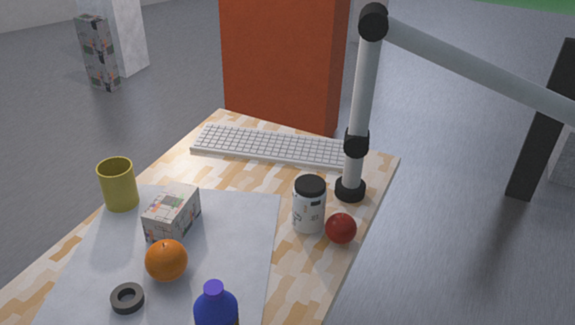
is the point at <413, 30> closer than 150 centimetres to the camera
yes
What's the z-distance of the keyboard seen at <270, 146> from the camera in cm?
123.3
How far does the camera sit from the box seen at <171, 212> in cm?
93.1
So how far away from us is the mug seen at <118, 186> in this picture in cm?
99.2
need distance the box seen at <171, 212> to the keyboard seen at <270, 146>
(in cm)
38.3
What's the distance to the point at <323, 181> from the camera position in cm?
96.1
